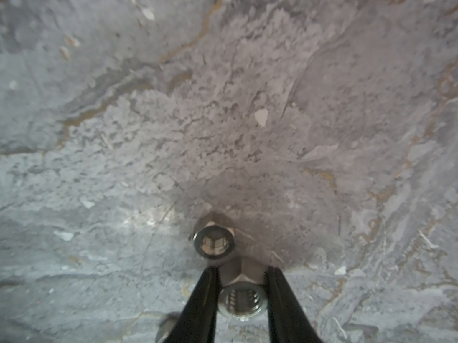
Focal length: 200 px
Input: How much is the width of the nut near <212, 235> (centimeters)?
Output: About 1.7 cm.
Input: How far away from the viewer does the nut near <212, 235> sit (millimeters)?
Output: About 85 mm.
